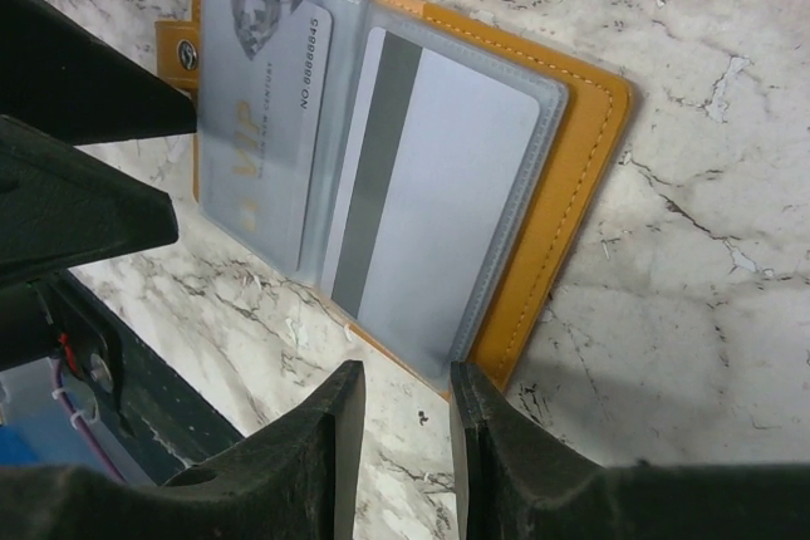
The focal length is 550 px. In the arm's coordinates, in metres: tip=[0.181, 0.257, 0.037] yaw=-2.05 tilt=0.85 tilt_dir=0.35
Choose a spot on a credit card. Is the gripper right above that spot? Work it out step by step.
Credit card: pixel (442, 128)
Where the gripper would land: (445, 352)
Gap right in the picture ≈ 0.001 m
Gap up in the picture ≈ 0.064 m
Picture right, in the arm's axes = (cos(yaw), sin(yaw)) = (cos(-2.05), sin(-2.05)) = (-0.461, -0.887)
Picture up, in the arm's axes = (-sin(yaw), cos(yaw)) = (0.887, -0.461)
Move = gap right * picture right + gap up * picture up = 0.001 * (-0.461, -0.887) + 0.064 * (0.887, -0.461) = (0.056, -0.030) m
Target = tip + move = (0.181, 0.257) + (0.056, -0.030) = (0.237, 0.227) m
Length of the move = sqrt(0.056^2 + (-0.030)^2) = 0.064 m
Lined up (within 0.02 m)? 0.064 >= 0.02, so no
